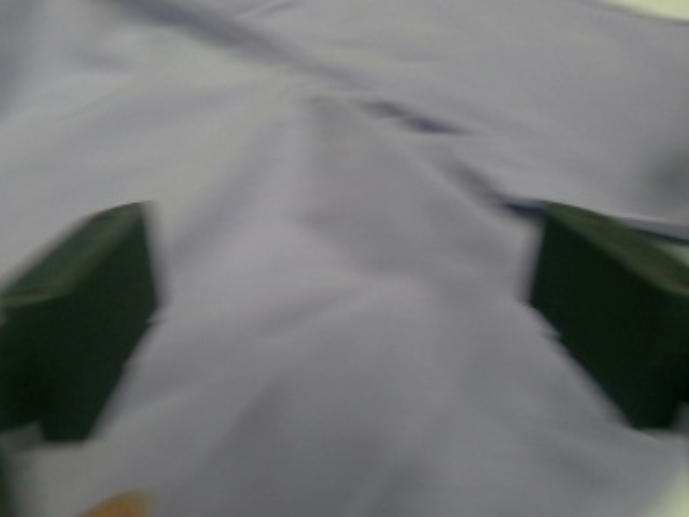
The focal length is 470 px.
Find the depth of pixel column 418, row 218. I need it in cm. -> 17.6 centimeters from the camera.
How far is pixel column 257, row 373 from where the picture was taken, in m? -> Pixel column 257, row 373 sits about 0.130 meters away.
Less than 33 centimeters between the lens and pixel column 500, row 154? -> yes
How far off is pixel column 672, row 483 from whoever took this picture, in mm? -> Maybe 123 millimeters.
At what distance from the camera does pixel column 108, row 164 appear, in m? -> Looks like 0.179 meters.
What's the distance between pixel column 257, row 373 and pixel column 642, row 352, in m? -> Looks like 0.093 meters.
